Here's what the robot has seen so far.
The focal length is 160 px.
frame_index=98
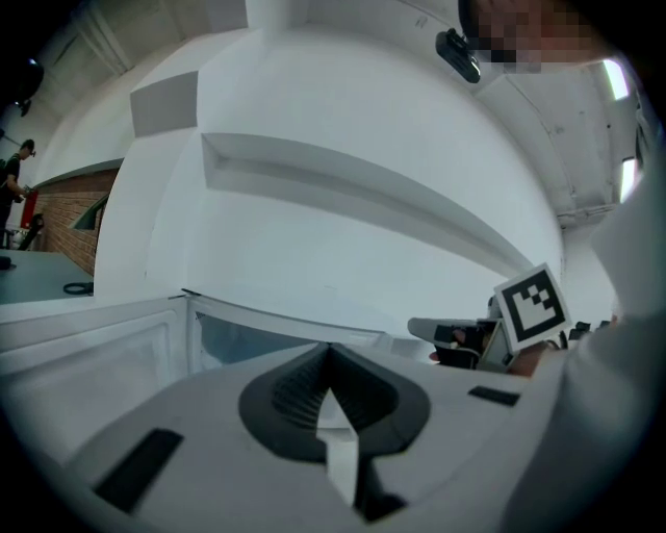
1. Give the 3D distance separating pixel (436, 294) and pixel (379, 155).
27.5 in.
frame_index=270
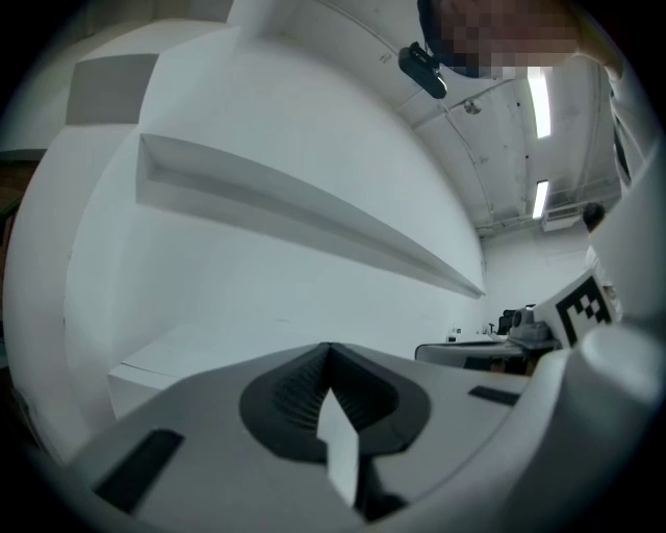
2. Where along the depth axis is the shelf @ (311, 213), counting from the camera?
25.8 in.
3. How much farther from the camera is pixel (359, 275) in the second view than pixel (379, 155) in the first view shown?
12.0 in.
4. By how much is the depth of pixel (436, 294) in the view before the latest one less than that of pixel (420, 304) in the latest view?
15.4 in.
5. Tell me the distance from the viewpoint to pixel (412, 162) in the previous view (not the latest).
19.5 in.
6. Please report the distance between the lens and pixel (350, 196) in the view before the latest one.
24.9 in.
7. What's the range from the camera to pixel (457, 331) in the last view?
64.9 in.
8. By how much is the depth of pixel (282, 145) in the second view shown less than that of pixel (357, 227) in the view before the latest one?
8.5 in.
